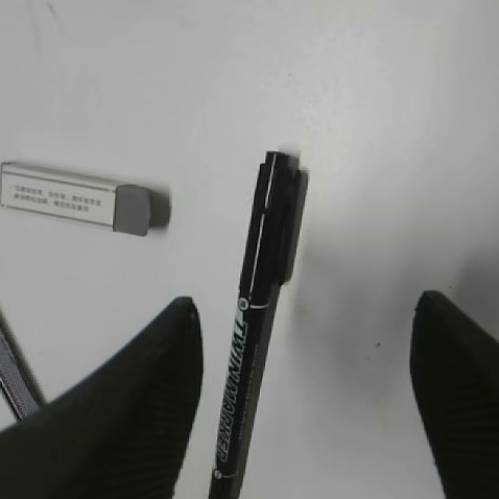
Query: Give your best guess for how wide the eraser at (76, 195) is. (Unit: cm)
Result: 1.5 centimetres
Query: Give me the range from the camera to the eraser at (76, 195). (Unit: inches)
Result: Roughly 6.6 inches from the viewpoint.
